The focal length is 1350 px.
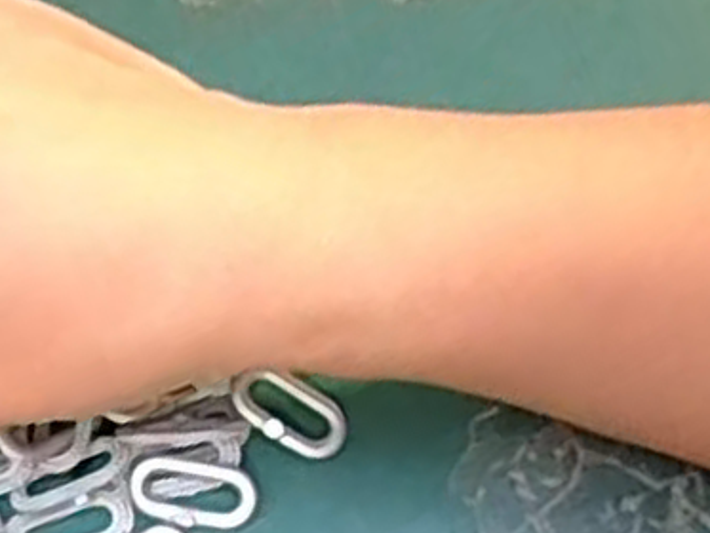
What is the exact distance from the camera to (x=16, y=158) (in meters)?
0.22

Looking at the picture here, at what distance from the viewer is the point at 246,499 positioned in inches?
11.01

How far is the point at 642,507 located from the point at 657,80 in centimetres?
10.8

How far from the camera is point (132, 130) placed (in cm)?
23.1

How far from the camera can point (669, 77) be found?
1.105 ft

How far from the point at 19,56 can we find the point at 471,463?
127 millimetres

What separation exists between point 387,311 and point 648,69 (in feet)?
0.45

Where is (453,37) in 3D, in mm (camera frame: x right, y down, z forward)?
(23, -55, 335)

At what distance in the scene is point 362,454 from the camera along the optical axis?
0.29m

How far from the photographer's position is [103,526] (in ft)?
0.91

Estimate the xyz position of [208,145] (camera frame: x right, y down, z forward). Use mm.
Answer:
(-25, -20, 233)

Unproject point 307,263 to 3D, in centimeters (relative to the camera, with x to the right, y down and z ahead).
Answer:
(-0.8, 0.0, 22.7)

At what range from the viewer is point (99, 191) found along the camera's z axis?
0.730ft

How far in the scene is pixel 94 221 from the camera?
222 mm

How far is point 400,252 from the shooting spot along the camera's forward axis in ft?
0.74
